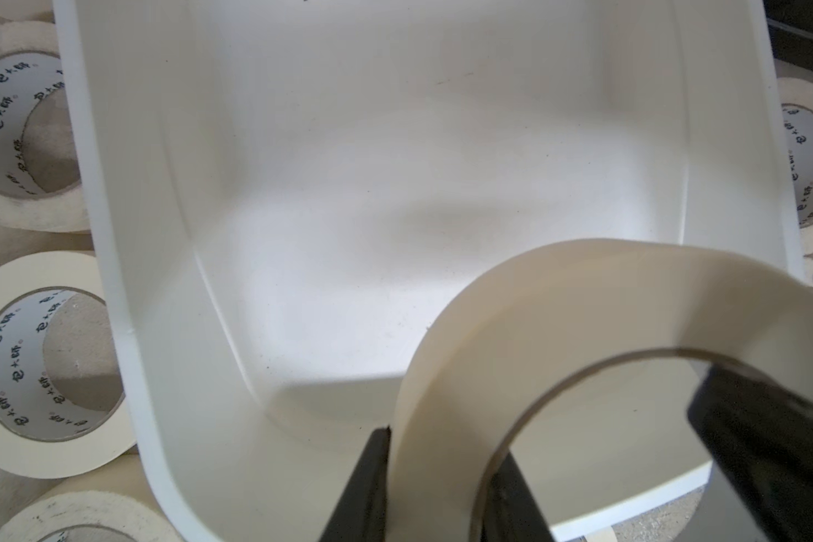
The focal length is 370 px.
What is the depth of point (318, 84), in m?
0.256
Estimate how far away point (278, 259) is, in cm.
24.8
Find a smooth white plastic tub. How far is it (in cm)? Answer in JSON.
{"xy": [334, 145], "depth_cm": 25.5}
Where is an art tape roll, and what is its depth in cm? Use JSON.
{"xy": [41, 436], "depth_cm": 20.4}
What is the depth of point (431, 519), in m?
0.071
